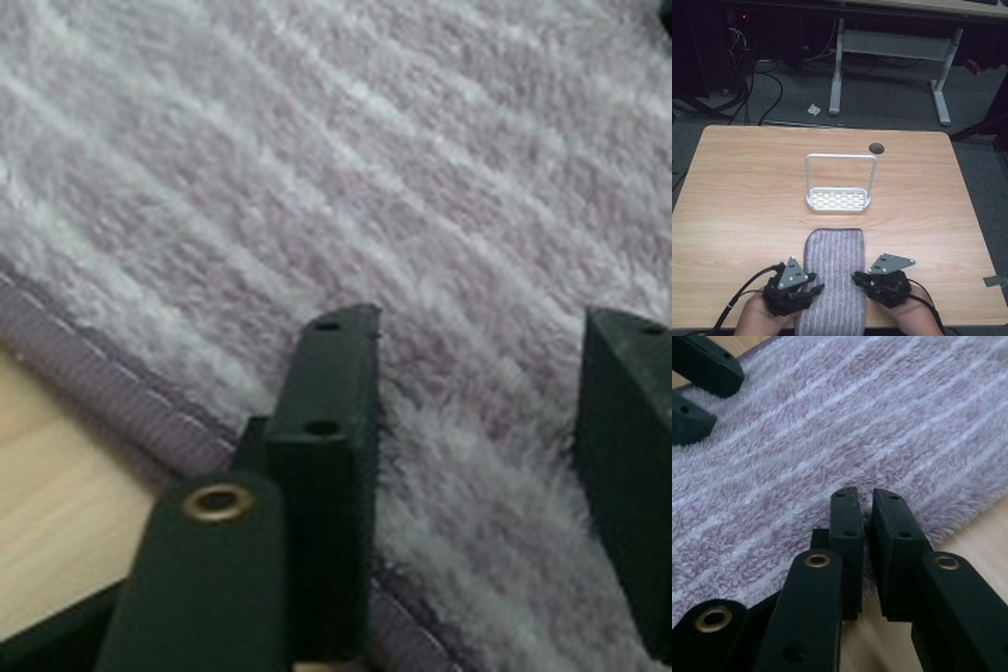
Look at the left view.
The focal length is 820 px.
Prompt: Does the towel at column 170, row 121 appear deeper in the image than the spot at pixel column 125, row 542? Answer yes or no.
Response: Yes.

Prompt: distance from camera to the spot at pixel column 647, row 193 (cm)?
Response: The spot at pixel column 647, row 193 sits about 13.7 cm away.

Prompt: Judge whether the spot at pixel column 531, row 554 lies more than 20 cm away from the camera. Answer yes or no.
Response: No.

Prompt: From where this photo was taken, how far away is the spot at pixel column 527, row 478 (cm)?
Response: Maybe 9.4 cm.

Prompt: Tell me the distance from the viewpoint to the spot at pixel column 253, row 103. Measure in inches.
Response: It's about 5.6 in away.

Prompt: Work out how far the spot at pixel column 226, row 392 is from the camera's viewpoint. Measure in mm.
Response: Its depth is about 100 mm.

